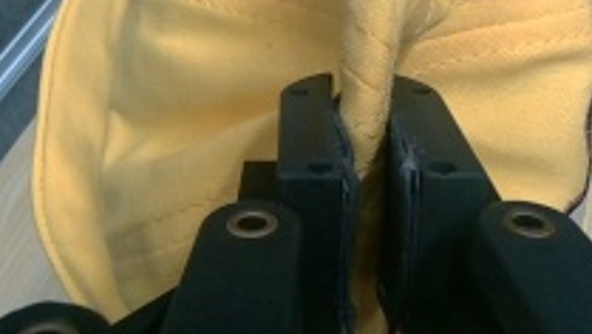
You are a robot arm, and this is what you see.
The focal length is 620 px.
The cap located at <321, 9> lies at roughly 12.5 centimeters from the camera.
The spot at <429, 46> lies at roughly 13.8 centimeters from the camera.
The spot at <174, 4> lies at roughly 13.5 centimeters from the camera.
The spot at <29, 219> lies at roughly 48.5 centimeters from the camera.
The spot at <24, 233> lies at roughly 48.1 centimeters from the camera.
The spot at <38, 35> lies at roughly 132.4 centimeters from the camera.
